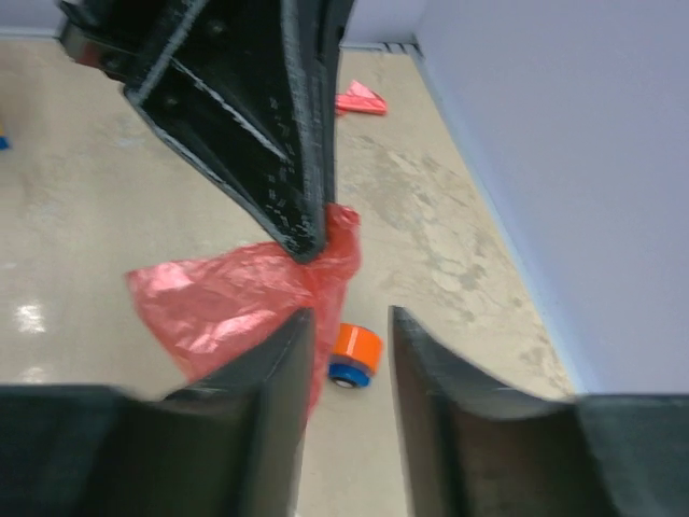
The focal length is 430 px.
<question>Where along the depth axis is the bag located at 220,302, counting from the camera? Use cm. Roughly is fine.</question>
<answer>15</answer>
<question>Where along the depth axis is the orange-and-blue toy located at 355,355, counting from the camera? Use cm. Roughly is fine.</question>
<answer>39</answer>
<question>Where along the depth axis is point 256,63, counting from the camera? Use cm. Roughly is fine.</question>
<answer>14</answer>
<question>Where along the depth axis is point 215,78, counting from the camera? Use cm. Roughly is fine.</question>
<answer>14</answer>
